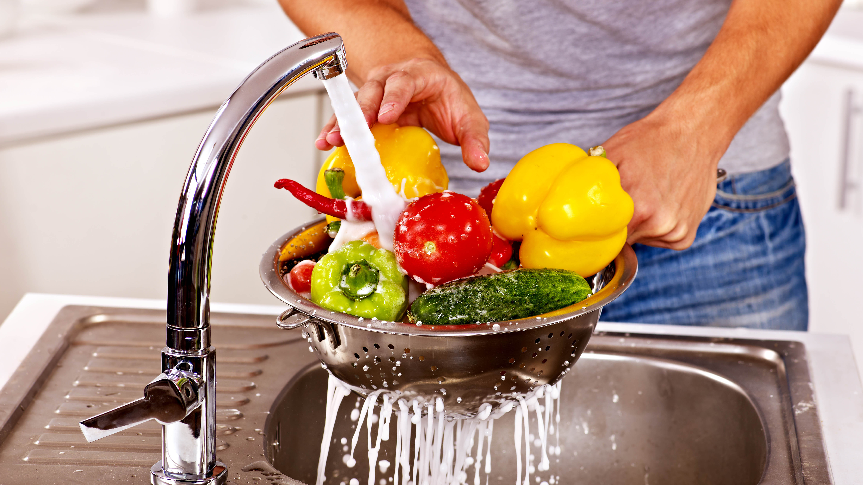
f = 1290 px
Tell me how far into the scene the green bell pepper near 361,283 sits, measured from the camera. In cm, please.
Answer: The depth is 99.8cm.
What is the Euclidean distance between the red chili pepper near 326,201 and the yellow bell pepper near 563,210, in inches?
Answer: About 7.8in, straight-line.
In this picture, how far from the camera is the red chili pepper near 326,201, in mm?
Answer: 1067mm or so.
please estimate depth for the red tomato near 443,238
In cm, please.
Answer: 100.2cm or so.
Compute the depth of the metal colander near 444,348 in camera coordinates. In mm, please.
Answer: Its depth is about 974mm.
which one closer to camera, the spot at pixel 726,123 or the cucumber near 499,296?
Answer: The cucumber near 499,296 sits closer.
